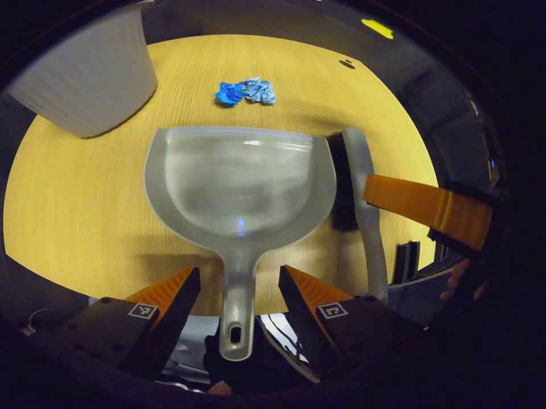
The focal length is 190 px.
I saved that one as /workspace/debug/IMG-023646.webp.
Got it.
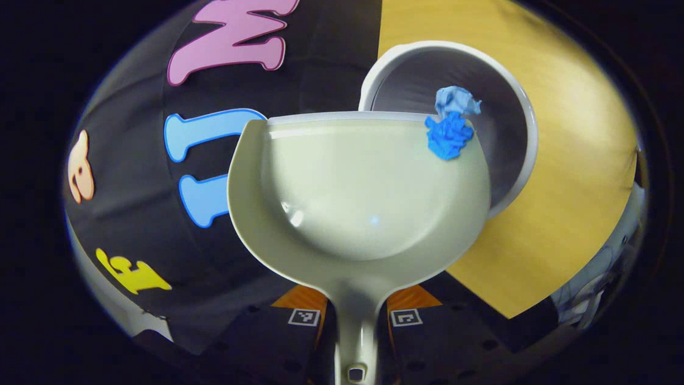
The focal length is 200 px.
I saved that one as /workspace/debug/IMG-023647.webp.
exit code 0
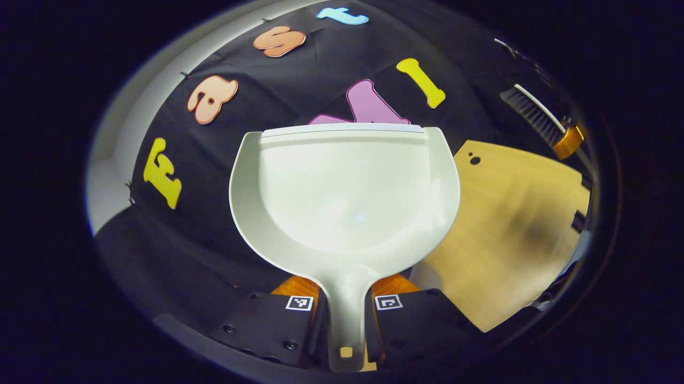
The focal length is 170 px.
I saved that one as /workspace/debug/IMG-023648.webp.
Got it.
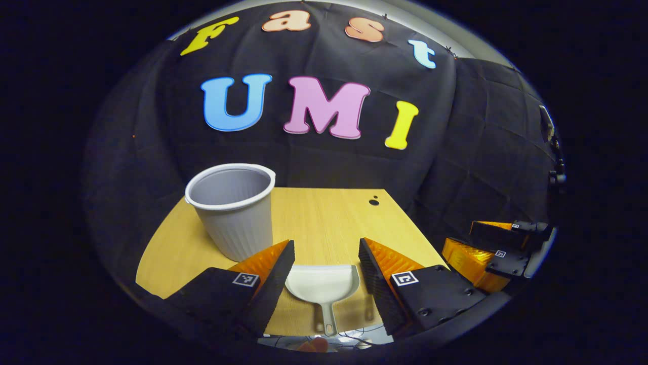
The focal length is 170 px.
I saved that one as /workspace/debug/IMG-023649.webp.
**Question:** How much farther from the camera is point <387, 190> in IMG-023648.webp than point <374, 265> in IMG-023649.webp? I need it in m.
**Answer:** 0.040m

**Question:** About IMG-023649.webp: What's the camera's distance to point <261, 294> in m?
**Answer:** 0.063m

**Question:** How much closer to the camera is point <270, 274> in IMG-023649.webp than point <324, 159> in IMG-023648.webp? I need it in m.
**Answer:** 0.053m

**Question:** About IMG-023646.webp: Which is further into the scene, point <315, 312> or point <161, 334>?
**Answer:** point <315, 312>

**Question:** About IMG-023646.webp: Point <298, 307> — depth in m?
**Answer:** 0.096m

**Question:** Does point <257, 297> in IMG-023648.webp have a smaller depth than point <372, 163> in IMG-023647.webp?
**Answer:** yes

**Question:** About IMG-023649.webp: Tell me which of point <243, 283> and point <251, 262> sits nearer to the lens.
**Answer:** point <243, 283>

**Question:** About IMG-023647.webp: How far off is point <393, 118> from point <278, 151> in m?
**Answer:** 0.097m

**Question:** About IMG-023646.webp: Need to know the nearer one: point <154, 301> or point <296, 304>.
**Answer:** point <154, 301>

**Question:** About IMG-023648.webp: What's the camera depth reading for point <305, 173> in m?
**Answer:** 0.140m

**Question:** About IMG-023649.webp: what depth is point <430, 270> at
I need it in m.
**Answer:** 0.068m

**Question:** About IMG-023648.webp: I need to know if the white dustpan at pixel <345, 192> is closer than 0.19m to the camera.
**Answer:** yes

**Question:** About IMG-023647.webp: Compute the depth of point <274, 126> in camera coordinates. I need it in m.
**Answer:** 0.151m

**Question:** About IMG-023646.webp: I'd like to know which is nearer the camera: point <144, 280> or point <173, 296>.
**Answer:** point <173, 296>

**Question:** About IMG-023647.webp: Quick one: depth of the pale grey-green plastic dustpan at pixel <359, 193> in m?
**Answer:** 0.141m

